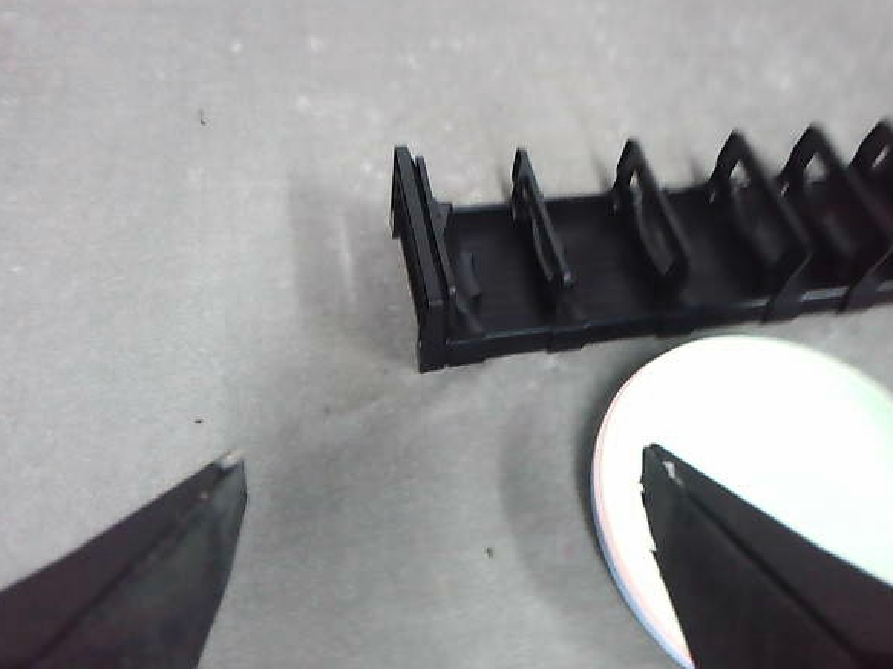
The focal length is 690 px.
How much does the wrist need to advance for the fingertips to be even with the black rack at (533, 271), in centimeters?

34.3

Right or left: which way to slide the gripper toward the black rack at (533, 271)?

right

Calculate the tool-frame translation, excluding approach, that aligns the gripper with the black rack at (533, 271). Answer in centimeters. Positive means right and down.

5.9, 7.4

